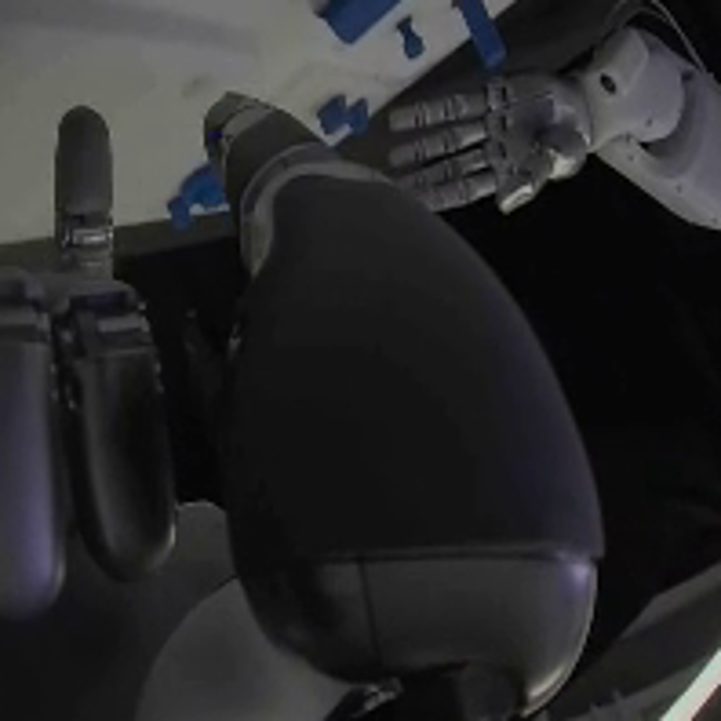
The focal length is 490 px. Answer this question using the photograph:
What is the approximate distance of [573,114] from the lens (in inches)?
17.16

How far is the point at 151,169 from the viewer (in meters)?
0.289

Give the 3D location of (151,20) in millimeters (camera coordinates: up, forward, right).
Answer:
(109, 163, -79)

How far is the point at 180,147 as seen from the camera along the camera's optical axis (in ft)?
0.923

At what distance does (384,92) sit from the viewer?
1.303ft

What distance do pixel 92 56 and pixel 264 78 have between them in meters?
0.130

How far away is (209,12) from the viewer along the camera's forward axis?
18.6cm

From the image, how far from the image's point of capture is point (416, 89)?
441mm

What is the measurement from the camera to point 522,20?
1.358 feet

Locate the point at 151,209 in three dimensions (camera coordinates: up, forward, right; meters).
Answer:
(0.097, 0.366, -0.169)

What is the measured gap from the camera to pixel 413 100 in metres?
0.466

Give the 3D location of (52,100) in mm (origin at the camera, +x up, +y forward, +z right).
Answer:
(84, 159, -123)

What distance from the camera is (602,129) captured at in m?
0.435
